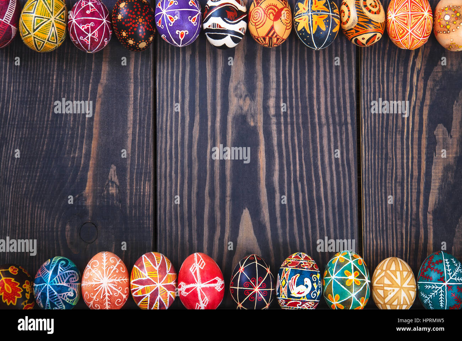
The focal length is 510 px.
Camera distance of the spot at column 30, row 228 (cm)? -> Roughly 52.6cm from the viewpoint.
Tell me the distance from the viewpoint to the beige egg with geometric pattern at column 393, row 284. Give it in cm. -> Depth: 49.1cm.
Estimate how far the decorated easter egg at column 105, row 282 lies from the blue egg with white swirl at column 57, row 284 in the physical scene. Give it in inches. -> approx 1.8in
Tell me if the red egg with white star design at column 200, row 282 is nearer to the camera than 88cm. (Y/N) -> Y
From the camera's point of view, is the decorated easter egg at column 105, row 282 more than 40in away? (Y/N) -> N
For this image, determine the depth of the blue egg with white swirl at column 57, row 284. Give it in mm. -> Around 489mm.
